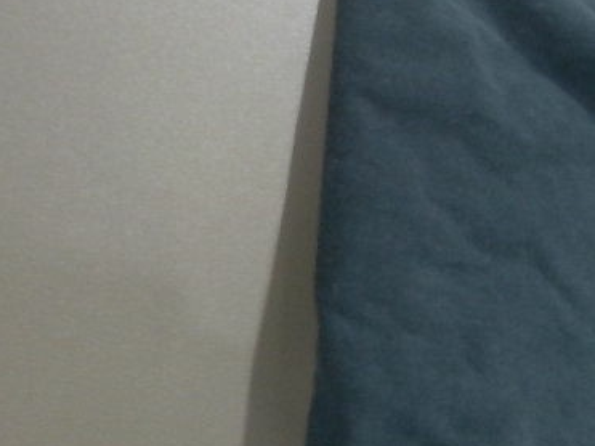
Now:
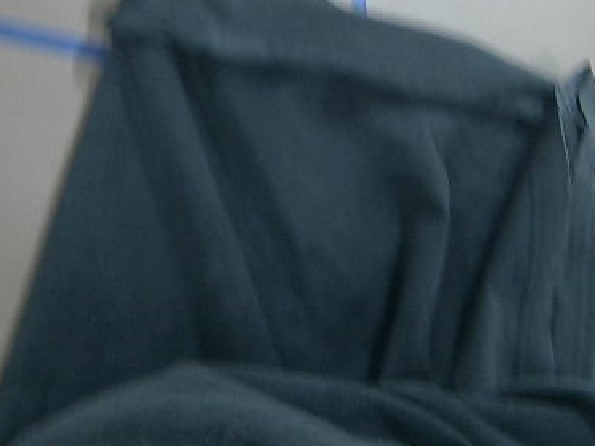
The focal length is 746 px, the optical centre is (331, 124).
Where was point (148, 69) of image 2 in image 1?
out of view
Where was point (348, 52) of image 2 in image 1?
out of view
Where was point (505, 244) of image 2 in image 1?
out of view
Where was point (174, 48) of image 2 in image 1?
out of view
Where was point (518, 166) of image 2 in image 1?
out of view
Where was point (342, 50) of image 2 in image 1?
out of view
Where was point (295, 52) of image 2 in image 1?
out of view
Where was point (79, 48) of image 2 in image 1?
out of view
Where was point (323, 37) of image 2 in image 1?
out of view
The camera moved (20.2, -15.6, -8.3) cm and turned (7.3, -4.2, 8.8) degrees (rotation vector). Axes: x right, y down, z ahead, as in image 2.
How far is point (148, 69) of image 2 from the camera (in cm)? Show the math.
In image 1: out of view, so can't triangulate
Depth by eye ≈ 39.2 cm
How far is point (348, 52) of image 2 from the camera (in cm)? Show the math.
In image 1: out of view, so can't triangulate
Depth by eye ≈ 44.7 cm
